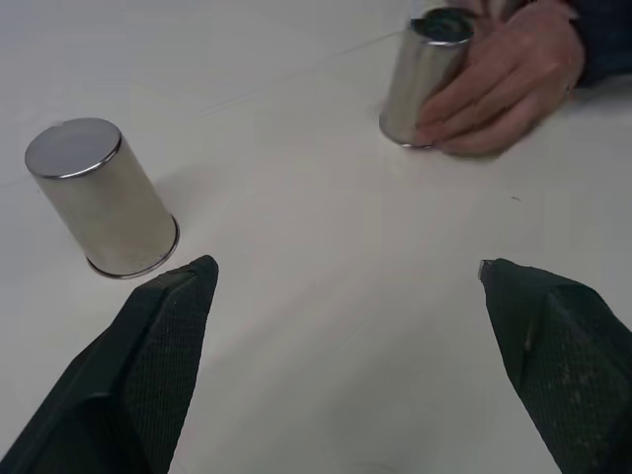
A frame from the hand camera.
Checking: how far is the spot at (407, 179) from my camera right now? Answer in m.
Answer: Depth: 0.286 meters.
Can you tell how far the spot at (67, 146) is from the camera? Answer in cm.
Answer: Its depth is about 19.6 centimeters.
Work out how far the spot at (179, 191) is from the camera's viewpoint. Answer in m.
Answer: It's 0.281 meters away.
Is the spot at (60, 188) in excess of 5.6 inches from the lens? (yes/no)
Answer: Yes.
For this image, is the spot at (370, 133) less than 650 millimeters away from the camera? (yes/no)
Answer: Yes.
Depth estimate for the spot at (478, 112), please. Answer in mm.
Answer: 271 millimeters from the camera.
